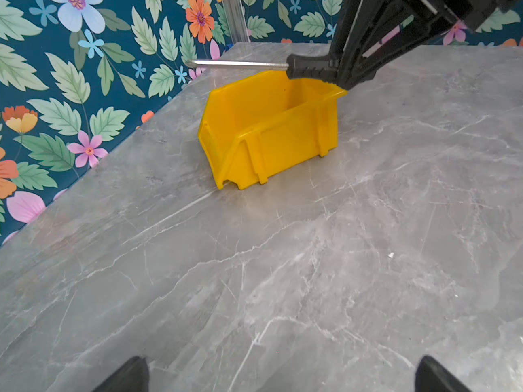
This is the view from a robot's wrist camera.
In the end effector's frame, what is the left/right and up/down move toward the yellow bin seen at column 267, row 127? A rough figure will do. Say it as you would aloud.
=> left by two centimetres, up by three centimetres
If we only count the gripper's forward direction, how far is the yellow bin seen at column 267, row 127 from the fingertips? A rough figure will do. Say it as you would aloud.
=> twenty-six centimetres
